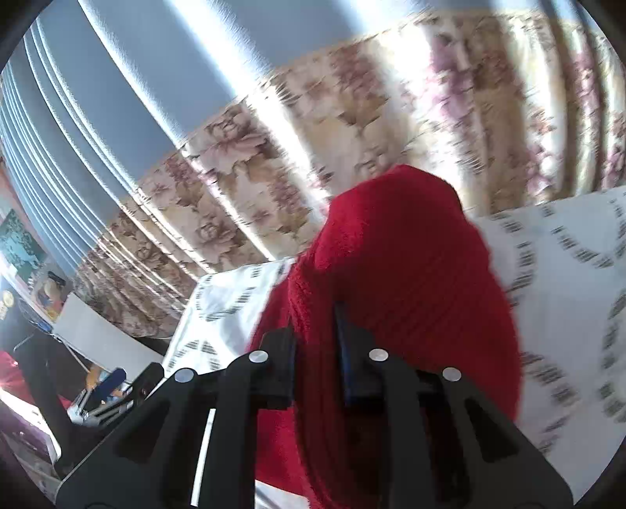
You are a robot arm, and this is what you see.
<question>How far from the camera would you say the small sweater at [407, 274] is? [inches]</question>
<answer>5.0 inches</answer>
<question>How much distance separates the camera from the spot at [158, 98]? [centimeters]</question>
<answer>34.0 centimeters</answer>
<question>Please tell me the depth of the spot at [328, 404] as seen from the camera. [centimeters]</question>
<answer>7.7 centimeters</answer>
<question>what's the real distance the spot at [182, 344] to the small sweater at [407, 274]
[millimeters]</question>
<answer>428 millimeters</answer>
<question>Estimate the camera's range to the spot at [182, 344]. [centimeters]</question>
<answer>38.4 centimeters</answer>
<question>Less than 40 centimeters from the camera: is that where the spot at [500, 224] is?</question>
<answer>yes</answer>
